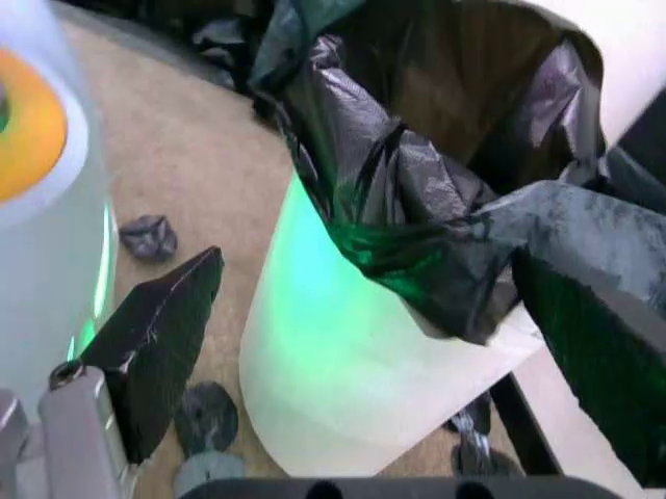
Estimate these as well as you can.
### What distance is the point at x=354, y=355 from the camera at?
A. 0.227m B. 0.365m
A.

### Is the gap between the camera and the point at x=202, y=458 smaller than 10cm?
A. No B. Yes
A.

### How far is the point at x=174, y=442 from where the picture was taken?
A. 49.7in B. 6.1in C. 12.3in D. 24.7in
C.

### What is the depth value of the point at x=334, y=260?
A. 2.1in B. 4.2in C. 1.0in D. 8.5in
D.

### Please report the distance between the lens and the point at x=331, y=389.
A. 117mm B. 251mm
B.

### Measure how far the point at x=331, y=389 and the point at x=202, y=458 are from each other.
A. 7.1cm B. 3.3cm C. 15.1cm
C.

